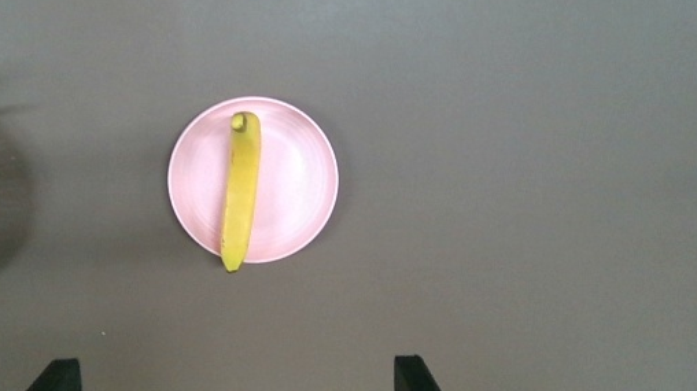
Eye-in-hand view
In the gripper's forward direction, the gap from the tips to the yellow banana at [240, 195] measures 44.6 centimetres.
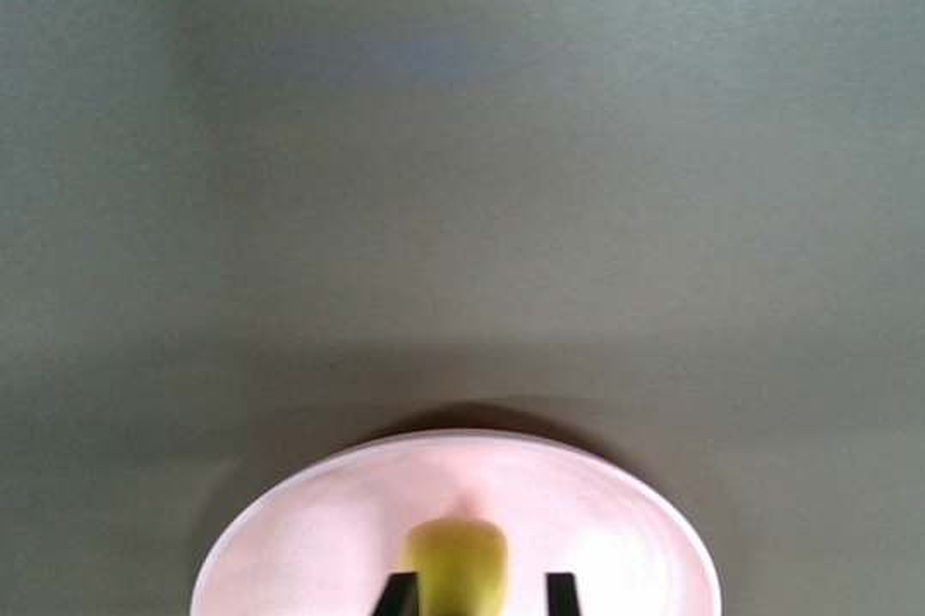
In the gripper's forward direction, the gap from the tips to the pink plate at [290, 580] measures 8.2 centimetres.
